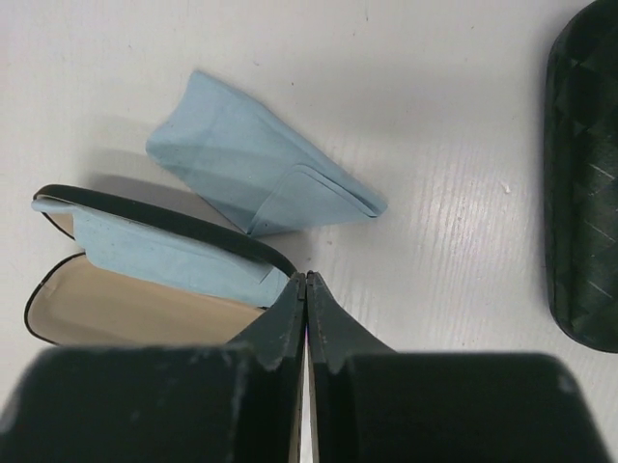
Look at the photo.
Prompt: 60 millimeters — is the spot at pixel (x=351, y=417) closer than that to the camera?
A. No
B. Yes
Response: B.

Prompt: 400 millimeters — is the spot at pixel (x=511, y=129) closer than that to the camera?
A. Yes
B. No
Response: A.

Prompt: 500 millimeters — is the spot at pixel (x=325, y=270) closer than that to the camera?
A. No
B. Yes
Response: B.

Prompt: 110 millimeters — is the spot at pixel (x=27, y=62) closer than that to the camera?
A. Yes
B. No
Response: B.

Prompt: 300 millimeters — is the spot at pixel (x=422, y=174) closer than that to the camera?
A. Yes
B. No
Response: A.

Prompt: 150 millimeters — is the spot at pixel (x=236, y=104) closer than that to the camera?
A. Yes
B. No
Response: B.

